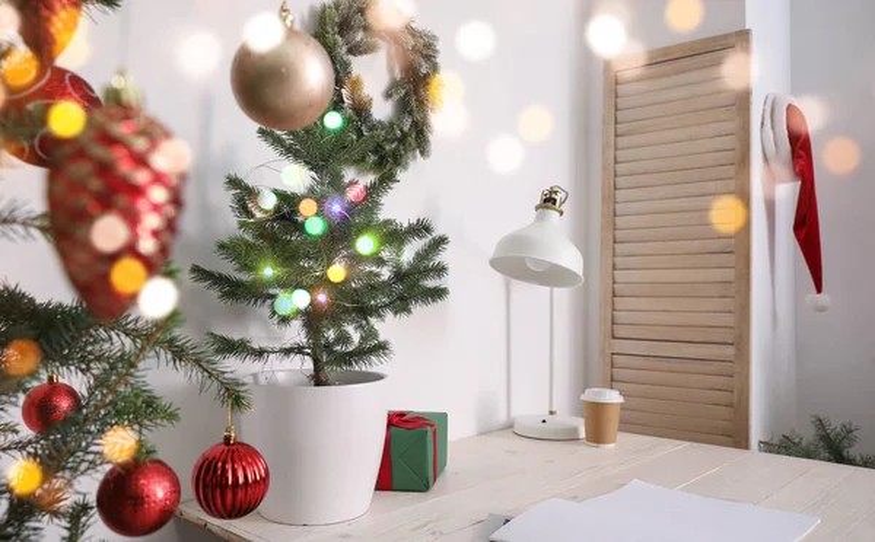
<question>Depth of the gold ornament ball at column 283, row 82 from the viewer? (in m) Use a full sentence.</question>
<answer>The distance between the camera and the gold ornament ball at column 283, row 82 comes out to 0.86 meters.</answer>
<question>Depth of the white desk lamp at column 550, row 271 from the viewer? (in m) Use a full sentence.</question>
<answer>The distance between the camera and the white desk lamp at column 550, row 271 comes out to 1.54 meters.</answer>
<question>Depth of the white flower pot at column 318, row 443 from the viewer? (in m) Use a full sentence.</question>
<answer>The distance between the camera and the white flower pot at column 318, row 443 comes out to 1.07 meters.</answer>
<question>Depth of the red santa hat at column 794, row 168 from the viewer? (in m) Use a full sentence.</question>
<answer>The distance between the camera and the red santa hat at column 794, row 168 comes out to 1.81 meters.</answer>
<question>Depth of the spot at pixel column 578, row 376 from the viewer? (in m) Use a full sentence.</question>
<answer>The distance between the camera and the spot at pixel column 578, row 376 comes out to 1.89 meters.</answer>
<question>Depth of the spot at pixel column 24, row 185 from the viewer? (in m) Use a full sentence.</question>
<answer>The distance between the camera and the spot at pixel column 24, row 185 comes out to 1.05 meters.</answer>
